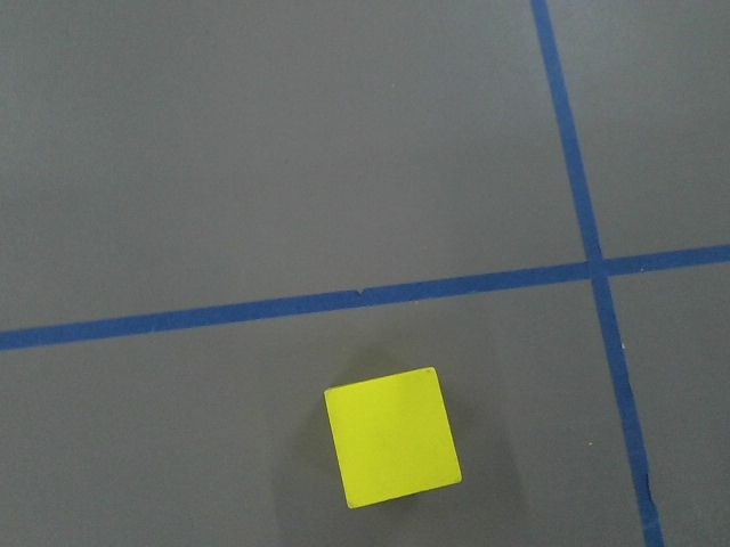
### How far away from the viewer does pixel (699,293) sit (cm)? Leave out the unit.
25.4

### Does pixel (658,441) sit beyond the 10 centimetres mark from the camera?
Yes

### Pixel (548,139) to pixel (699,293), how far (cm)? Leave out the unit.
10.4

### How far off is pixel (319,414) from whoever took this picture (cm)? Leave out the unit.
24.0

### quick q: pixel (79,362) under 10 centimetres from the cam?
No

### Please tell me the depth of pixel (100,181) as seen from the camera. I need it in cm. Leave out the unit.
24.7

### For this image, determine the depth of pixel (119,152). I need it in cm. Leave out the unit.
24.8

